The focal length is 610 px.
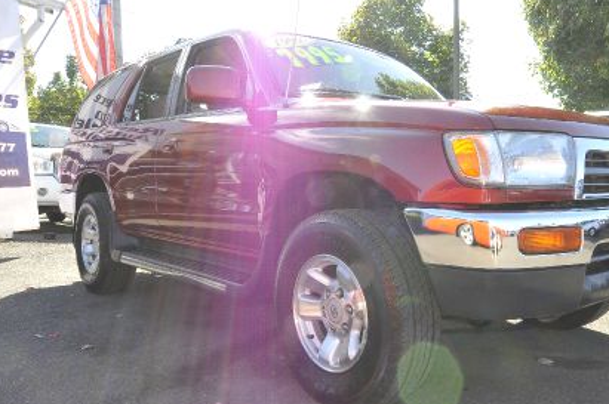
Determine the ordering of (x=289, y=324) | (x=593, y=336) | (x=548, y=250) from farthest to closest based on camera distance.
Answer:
(x=593, y=336)
(x=289, y=324)
(x=548, y=250)

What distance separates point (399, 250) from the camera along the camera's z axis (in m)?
2.44

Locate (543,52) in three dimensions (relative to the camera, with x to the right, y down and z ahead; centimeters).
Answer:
(589, -370, 1476)

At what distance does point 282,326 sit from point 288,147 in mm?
858

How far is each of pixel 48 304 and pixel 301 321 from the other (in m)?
2.96

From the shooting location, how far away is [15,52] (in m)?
7.65

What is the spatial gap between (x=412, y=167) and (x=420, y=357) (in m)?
0.75

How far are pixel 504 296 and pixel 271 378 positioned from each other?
4.62 ft

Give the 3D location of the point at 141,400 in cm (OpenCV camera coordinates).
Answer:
(-75, 92, 290)

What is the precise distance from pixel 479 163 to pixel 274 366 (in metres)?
1.68

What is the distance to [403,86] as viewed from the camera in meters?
3.82

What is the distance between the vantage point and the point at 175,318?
175 inches

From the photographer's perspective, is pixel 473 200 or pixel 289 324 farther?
pixel 289 324

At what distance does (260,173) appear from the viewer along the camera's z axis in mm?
3166

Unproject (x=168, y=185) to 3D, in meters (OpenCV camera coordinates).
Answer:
(-0.89, -0.11, 4.08)

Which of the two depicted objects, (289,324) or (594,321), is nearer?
(289,324)

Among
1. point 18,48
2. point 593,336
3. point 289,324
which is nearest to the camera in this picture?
point 289,324

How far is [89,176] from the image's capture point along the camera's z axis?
17.9 ft

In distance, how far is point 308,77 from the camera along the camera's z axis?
3.46 metres

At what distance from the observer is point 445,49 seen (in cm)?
3166

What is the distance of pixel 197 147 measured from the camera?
372cm

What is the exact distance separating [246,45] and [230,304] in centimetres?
218

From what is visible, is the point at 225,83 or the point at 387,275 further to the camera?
the point at 225,83
